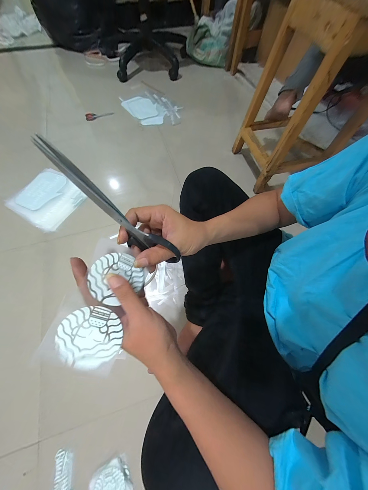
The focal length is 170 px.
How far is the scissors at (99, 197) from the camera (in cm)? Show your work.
Opposite edges: (31, 140), (177, 261)
Actual span across the line of sight ≈ 23.5 cm
Span in the image = √((177 − 31)² + (261 − 140)²) = 190 px
Distance from the camera = focal length × actual span / span in the image = 170 × 23.5 / 190 = 21.0 cm
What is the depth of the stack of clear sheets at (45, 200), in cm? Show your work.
Opposite edges: (67, 177), (26, 220)
Actual span across the line of sight ≈ 25.8 cm
Span in the image = √((67 − 26)² + (220 − 177)²) = 59 px
Distance from the camera = focal length × actual span / span in the image = 170 × 25.8 / 59 = 74.3 cm
